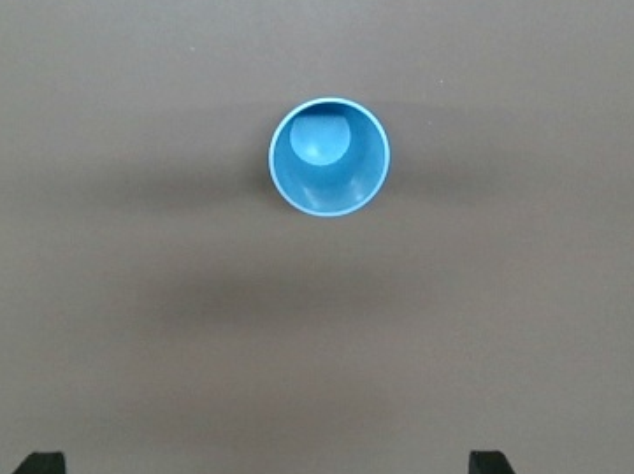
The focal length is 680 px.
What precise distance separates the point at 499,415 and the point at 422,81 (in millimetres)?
314

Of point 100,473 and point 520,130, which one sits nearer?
point 520,130

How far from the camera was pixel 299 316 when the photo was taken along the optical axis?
1.941 ft

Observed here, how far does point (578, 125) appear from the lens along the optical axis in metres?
0.56

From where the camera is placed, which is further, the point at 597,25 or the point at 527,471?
the point at 527,471

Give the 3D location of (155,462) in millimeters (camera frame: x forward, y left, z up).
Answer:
(627, 148, -206)

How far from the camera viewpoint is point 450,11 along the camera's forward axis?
20.51 inches

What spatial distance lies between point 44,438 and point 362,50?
43.7 centimetres

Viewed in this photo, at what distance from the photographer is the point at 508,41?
1.742ft

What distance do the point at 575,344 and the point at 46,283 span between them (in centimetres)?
46.4

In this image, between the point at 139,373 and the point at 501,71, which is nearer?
the point at 501,71

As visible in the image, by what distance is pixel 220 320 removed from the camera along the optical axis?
0.59 meters

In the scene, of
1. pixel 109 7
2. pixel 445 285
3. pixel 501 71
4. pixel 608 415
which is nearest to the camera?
pixel 109 7

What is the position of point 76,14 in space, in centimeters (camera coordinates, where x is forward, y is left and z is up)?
(50.4, 18.2, 16.8)

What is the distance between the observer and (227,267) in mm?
574

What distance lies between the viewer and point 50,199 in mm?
546

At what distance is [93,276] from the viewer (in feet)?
1.86

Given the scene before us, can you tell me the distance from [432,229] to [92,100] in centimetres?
29.4

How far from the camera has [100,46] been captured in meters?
0.51

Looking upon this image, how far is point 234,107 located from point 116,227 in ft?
0.45

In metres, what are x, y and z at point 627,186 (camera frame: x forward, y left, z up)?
(0.574, -0.263, 0.043)

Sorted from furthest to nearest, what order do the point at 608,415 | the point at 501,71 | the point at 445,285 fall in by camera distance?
the point at 608,415
the point at 445,285
the point at 501,71

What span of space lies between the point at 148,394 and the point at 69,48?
0.30 meters
